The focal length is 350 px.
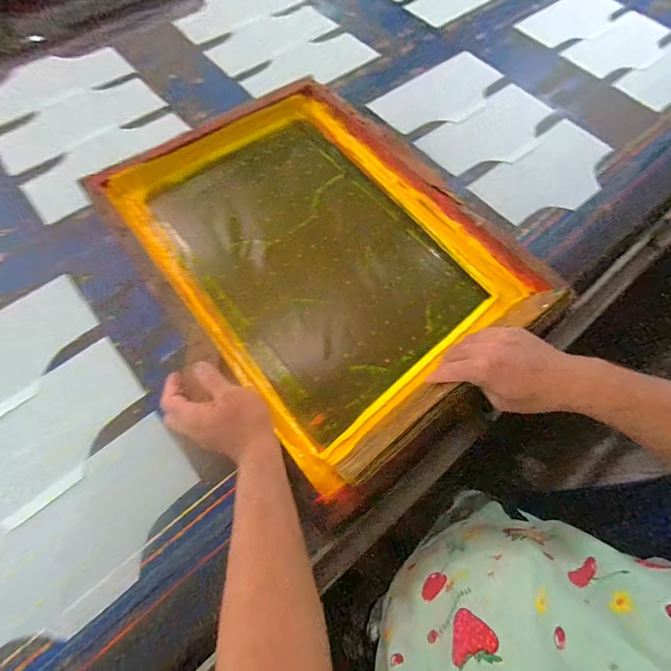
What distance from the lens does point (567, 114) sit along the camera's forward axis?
0.841 meters

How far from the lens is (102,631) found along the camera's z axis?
1.379ft

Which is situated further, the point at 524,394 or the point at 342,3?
the point at 342,3

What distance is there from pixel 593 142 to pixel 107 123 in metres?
1.036

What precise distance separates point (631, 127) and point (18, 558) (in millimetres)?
1353

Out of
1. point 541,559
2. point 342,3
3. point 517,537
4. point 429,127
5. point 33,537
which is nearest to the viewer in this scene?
point 541,559

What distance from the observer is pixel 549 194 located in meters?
0.724

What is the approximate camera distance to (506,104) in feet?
2.591

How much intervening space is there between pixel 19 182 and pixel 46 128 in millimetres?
158

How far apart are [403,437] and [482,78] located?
0.866m

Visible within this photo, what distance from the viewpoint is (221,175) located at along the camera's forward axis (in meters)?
0.680

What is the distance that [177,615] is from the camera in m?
0.432

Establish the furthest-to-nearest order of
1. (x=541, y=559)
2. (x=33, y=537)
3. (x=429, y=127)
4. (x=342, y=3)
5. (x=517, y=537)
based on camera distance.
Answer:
(x=342, y=3), (x=429, y=127), (x=33, y=537), (x=517, y=537), (x=541, y=559)

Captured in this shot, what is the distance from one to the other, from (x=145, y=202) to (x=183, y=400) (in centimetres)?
43.7

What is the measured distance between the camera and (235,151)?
0.713m

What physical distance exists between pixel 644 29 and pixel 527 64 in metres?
0.351

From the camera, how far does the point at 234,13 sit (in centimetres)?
91.0

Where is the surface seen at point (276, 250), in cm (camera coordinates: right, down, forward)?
(-10.3, -15.0, 61.8)

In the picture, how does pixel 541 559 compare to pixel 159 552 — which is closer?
pixel 541 559

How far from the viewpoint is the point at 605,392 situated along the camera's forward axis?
339 millimetres

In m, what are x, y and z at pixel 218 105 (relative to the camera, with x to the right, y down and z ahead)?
(-0.260, -0.509, 0.779)

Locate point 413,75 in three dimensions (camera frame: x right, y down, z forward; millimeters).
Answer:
(189, -630, 854)

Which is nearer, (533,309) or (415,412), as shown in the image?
(415,412)
